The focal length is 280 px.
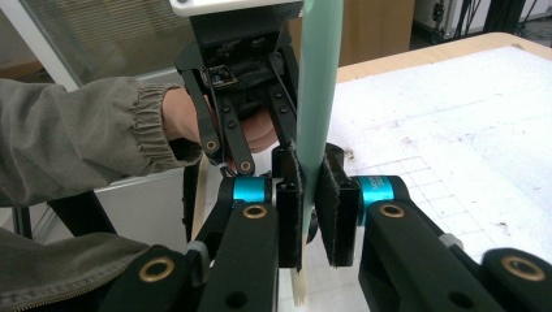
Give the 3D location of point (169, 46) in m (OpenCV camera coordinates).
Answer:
(-0.885, -0.908, 2.344)

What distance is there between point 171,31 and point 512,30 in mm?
2208

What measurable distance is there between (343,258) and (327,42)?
6.1cm

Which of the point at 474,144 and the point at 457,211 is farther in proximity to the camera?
the point at 474,144

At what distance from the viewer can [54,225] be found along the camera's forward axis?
56.05 inches

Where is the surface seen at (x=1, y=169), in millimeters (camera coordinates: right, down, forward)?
(-276, 15, 283)

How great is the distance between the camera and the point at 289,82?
17.7 centimetres

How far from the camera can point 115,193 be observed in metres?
1.403

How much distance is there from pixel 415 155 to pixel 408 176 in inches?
1.37

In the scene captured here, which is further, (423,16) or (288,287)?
(423,16)

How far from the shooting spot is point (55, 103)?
0.901ft

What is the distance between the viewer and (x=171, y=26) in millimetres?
2277

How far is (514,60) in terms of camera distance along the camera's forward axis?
1.392ft

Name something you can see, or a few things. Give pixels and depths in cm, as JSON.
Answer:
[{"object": "handle", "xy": [310, 161], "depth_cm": 9.5}]

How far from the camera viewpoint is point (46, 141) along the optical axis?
0.905ft

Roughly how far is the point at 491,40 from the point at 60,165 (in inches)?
27.80

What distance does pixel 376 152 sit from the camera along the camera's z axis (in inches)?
12.80

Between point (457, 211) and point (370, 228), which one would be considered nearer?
point (370, 228)
